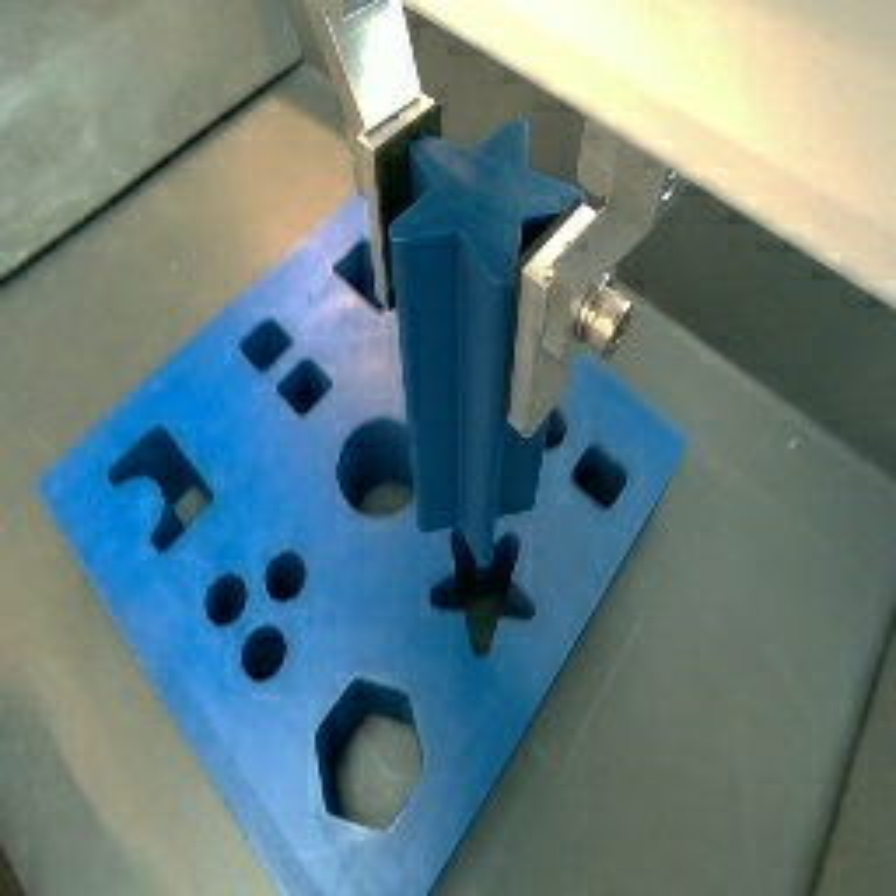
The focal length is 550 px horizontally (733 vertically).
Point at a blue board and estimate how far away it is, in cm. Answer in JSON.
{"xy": [232, 519], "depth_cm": 25.6}
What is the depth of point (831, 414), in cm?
32.7
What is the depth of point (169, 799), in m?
0.252
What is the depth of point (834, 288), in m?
0.293
